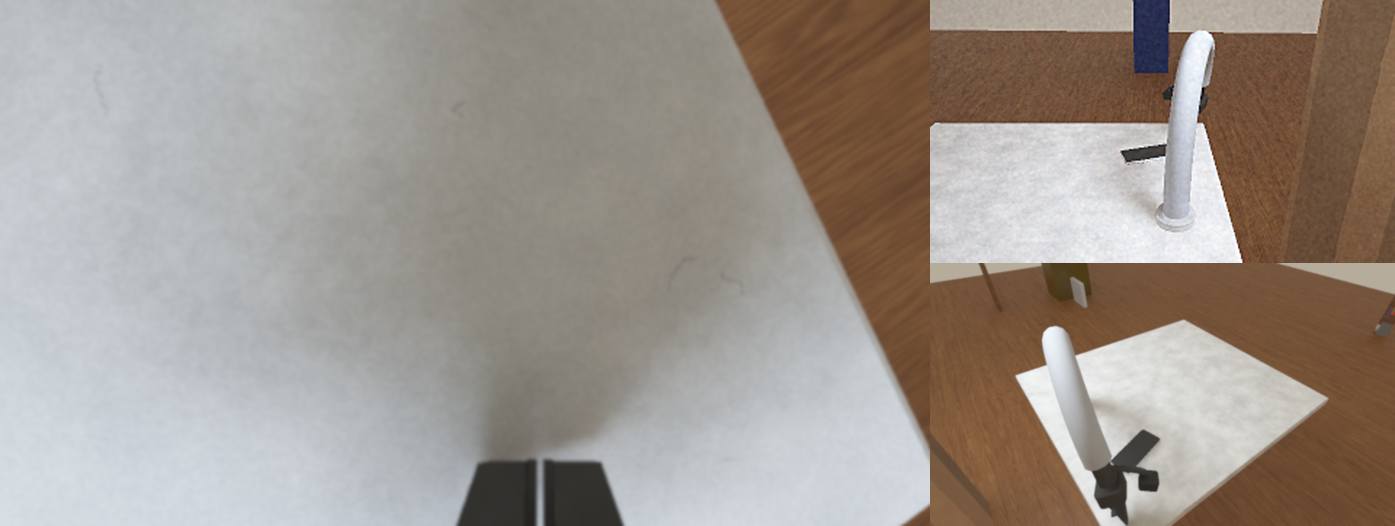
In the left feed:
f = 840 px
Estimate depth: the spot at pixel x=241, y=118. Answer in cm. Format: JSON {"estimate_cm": 10.6}
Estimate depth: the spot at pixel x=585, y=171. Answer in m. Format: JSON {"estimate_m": 0.114}
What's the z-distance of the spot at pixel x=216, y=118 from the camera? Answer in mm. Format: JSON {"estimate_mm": 106}
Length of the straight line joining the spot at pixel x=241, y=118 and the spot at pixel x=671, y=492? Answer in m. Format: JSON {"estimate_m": 0.081}
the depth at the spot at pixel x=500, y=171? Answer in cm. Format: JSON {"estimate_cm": 11.2}
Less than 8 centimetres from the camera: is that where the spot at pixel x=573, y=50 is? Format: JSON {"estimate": false}
